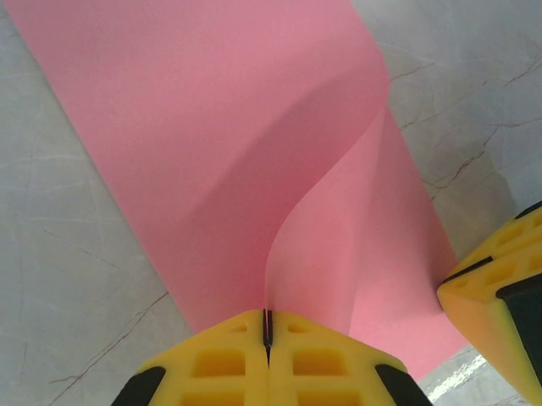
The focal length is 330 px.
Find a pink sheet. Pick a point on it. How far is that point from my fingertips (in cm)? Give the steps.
Where the fingertips would meet: at (268, 329), depth ≈ 9.3 cm
Pink sheet: at (235, 127), depth ≈ 10.5 cm
Forward = object depth − fingertip depth = 10.5 − 9.3 = 1.2 cm
Right of the fingertips ≈ -1.0 cm
Down from the fingertips ≈ -6.0 cm
Straight-line distance = √(forward² + right² + down²) = √(1.2² + (-1.0)² + (-6.0)²) = 6.2 cm
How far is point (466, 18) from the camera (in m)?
0.12
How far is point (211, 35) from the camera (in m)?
0.10
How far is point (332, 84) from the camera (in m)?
0.11
